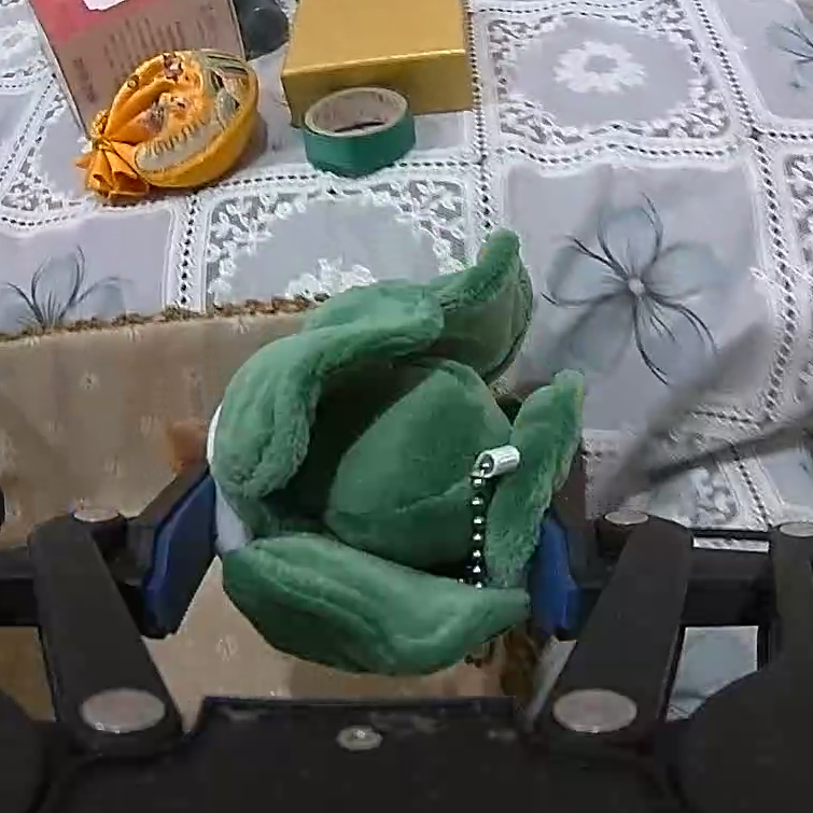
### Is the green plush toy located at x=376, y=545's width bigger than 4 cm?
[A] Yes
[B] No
[A] Yes

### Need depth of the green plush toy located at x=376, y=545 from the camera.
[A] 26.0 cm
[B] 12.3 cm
[B] 12.3 cm

